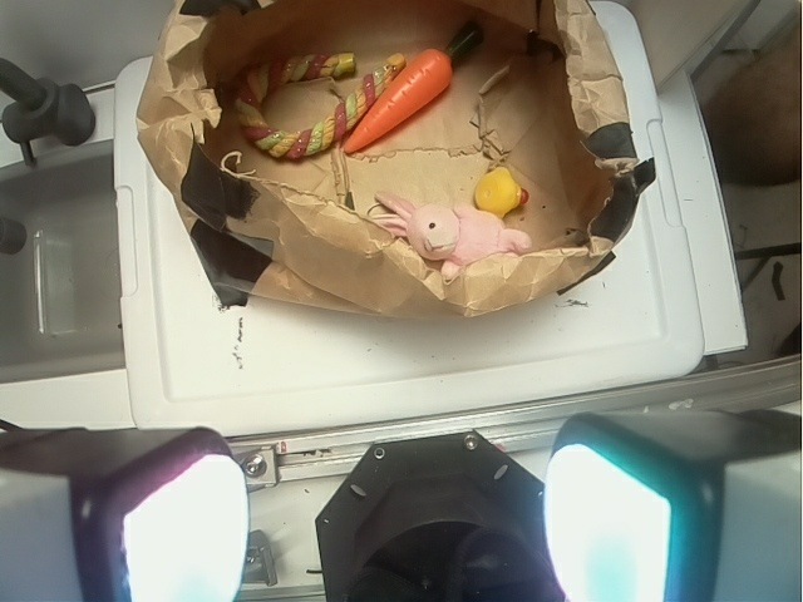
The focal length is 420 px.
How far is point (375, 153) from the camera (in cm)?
30.3
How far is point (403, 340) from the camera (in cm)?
28.9
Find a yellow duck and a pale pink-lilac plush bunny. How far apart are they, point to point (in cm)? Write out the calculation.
Yellow duck: at (497, 195), depth ≈ 27.9 cm
Pale pink-lilac plush bunny: at (461, 235), depth ≈ 27.7 cm
Difference in the image plane ≈ 3.8 cm
Depth difference = 27.9 − 27.7 = 0.2 cm
Total distance = √(difference in the image plane² + depth difference²) = √(3.8² + 0.2²) = 3.8 cm
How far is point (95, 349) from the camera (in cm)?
28.6
